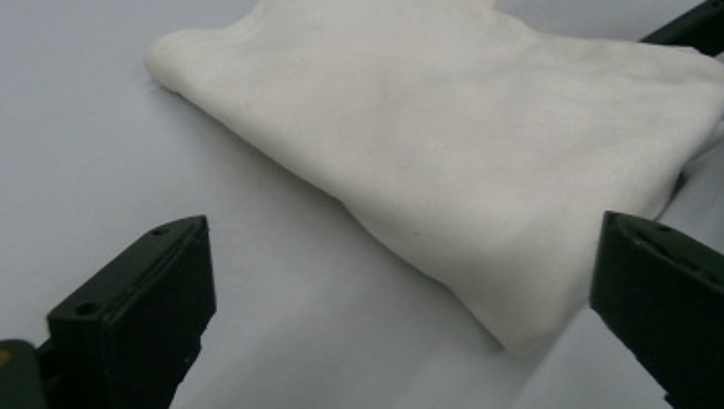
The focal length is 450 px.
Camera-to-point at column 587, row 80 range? Somewhere near 0.156 metres.
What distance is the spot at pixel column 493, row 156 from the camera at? It's 0.136 metres away.
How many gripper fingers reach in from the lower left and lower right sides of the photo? Two
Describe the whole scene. A cream-coloured piece of fabric lies loosely on a pale grey surface, with one corner pointing toward the bottom of the view. The dark jaws of a gripper come in from the lower left and lower right. Part of another dark object shows at the top right, next to the fabric.
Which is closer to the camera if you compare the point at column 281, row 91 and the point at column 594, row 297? The point at column 594, row 297 is nearer the lens.
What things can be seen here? A cream cloth, a pale grey surface, dark gripper jaws and part of a dark object at the top right
